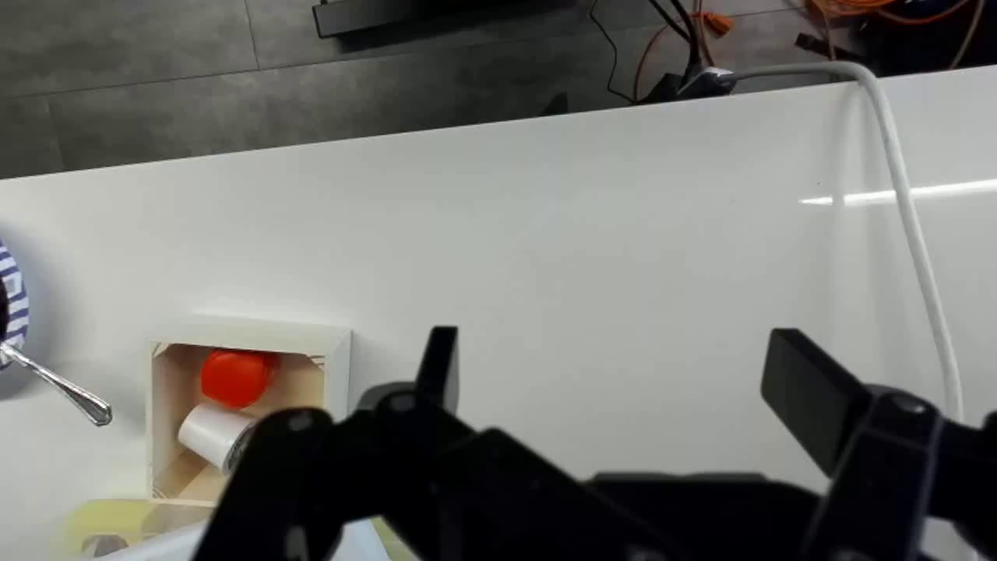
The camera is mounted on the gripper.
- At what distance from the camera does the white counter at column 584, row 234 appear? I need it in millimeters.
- Looks like 461 mm.
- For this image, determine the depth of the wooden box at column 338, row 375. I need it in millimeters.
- About 436 mm.
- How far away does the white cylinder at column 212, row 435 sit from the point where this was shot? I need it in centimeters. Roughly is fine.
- 44 cm, roughly.
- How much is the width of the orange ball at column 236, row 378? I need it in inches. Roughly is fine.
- Looks like 2 in.
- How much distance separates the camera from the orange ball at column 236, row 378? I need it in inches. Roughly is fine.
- Roughly 17 in from the viewpoint.
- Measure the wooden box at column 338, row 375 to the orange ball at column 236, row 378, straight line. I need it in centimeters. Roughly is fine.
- Straight line: 8 cm.
